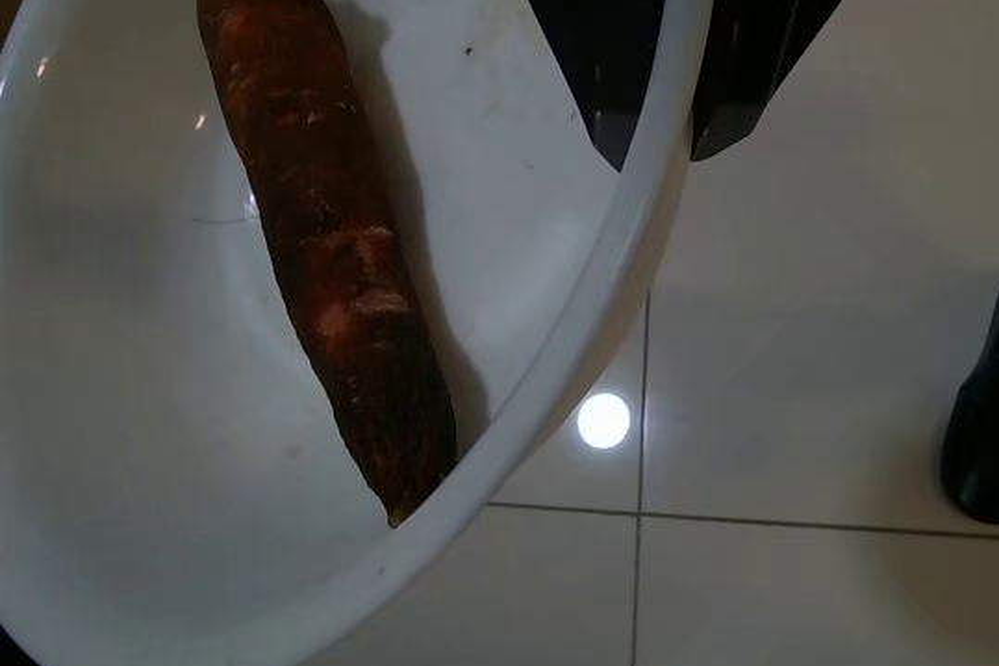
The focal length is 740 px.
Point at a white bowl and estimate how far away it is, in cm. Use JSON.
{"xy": [112, 581], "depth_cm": 12.0}
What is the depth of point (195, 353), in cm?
15.8
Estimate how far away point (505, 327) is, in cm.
12.1
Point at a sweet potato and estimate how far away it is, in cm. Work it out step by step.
Position in the image: (334, 249)
Endpoints: (269, 252), (393, 212)
Span in pixels = sqrt((393 - 269)^2 + (252 - 212)^2) = 130 px
Real span: about 2.3 cm
Depth = focal length * real span / span in pixels = 740 * 2.3 / 130 = 13.1 cm
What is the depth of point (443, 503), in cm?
7.8
